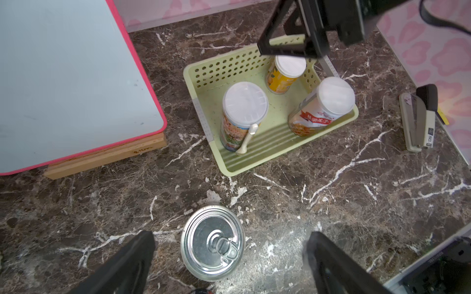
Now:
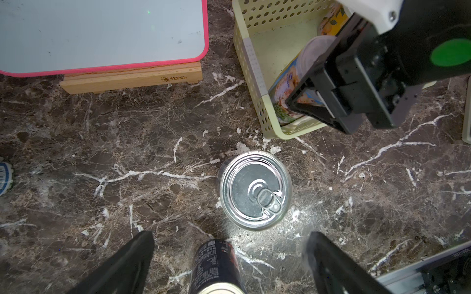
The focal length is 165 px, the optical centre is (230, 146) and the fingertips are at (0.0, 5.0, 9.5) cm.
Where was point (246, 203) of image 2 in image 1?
[206, 254]
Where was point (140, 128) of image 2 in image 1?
[118, 194]
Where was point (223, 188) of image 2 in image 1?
[184, 244]
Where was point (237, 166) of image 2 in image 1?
[195, 222]
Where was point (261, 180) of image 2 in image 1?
[217, 230]
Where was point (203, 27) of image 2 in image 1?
[158, 111]
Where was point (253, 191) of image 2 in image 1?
[211, 242]
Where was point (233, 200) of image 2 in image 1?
[194, 254]
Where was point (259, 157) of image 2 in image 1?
[214, 211]
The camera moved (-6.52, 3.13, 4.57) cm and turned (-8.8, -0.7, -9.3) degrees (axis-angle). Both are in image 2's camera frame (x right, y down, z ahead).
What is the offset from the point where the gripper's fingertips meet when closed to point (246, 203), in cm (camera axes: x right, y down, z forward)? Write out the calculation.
In image 1: (206, 254)
Lens distortion: small
Without the rotation = (206, 254) rotated by (8.8, 0.7, 9.3) degrees = (196, 216)
Parallax in x = 196 − 246 = -50 px
Pixels from centre = 196 − 230 = -34 px
Depth = (focal length × move right − pixels from centre × move ahead) ÷ parallax = (165 × (-6.52) − (-34) × 4.57) ÷ (-50) = (-1075.8 − (-155.38)) ÷ (-50) = -920.42 ÷ (-50) = 18.4 cm
Right of the camera ≈ 1.8 cm
Down from the camera ≈ 6.0 cm
From the fingertips = (right, down, depth) − fingertips = (1.8, 6.0, 18.4) − (0.0, 5.0, 9.5) = (1.8, 1.0, 8.9) cm
Would the fingertips close on that exact spot? no
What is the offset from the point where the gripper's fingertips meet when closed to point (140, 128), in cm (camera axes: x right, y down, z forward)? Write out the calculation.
In image 1: (118, 194)
Lens distortion: small, but non-square pixels can throw off triangulation
Depth ≈ 28.3 cm
Right of the camera ≈ -15.3 cm
Down from the camera ≈ -2.9 cm
From the fingertips = (right, down, depth) − fingertips = (-15.3, -2.9, 28.3) − (0.0, 5.0, 9.5) = (-15.3, -7.9, 18.8) cm
Would the fingertips close on that exact spot? no
